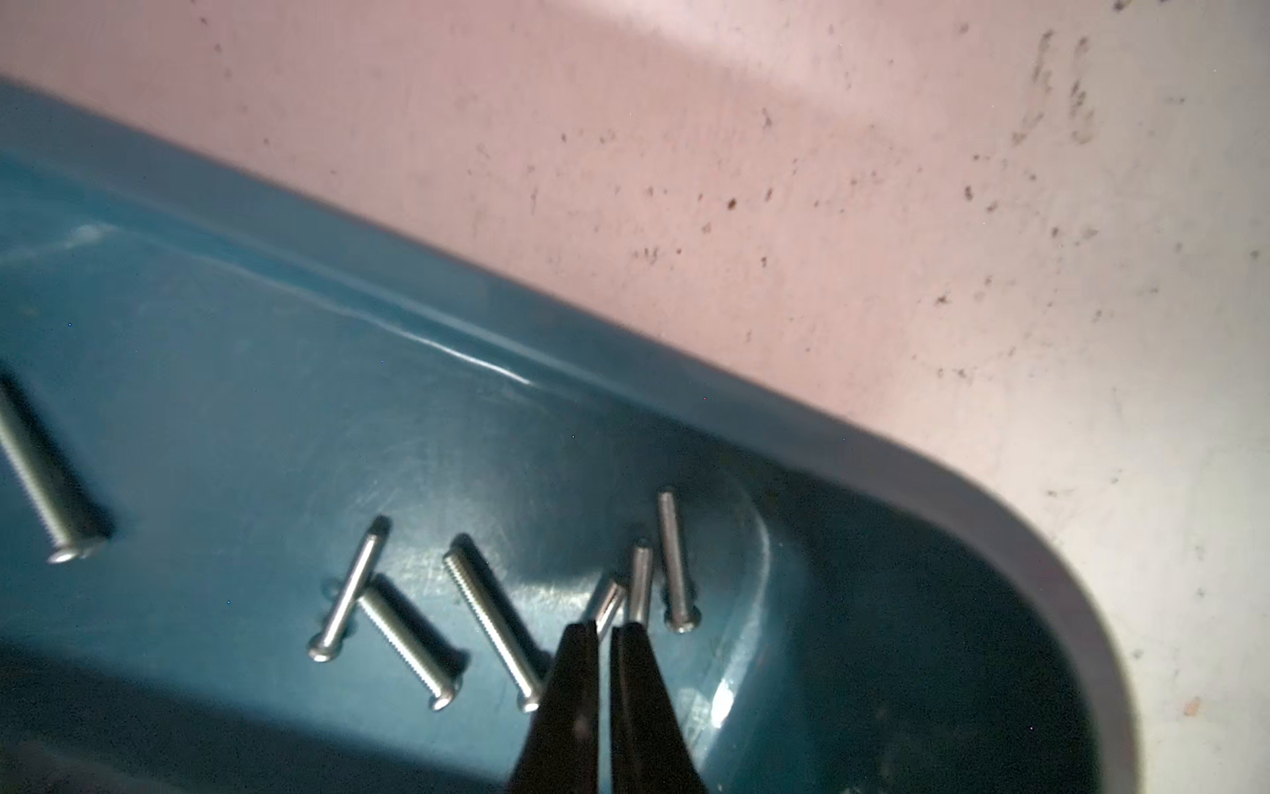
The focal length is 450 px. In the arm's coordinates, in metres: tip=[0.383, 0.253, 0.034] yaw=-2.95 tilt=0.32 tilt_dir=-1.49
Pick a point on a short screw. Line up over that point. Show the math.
Short screw: pixel (610, 599)
Where the gripper would land: (620, 597)
Error right in the image: about -0.002 m
Error up in the image: about -0.001 m
Image right, in the arm's axes = (cos(yaw), sin(yaw)) = (cos(-2.95), sin(-2.95)) = (-0.982, -0.190)
Image up, in the arm's axes = (-sin(yaw), cos(yaw)) = (0.190, -0.982)
Move = error right * image right + error up * image up = -0.002 * (-0.982, -0.190) + (-0.001) * (0.190, -0.982) = (0.002, 0.001) m
Goal = tip + move = (0.383, 0.253) + (0.002, 0.001) = (0.385, 0.254) m
Length of the move = sqrt(0.002^2 + 0.001^2) = 0.002 m
Lined up already (within 0.02 m)? 0.002 < 0.02, so yes
